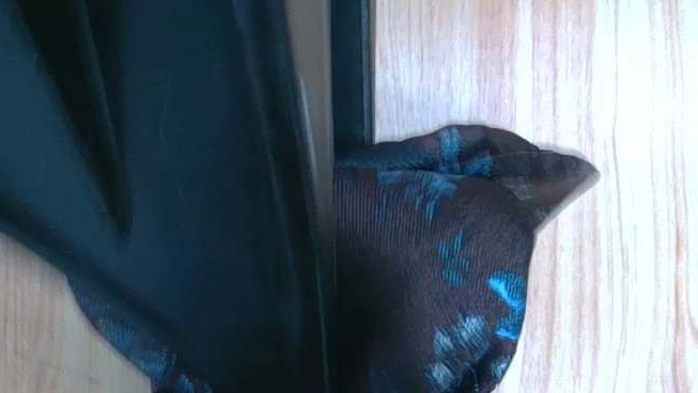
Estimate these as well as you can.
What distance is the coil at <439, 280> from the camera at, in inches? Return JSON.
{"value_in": 3.5}

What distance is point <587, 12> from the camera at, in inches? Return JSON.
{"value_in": 6.3}

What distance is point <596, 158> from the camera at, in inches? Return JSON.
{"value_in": 6.3}

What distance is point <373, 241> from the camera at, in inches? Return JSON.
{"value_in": 3.7}

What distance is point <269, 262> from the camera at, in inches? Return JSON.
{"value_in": 3.1}

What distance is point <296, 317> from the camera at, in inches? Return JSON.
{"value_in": 3.3}

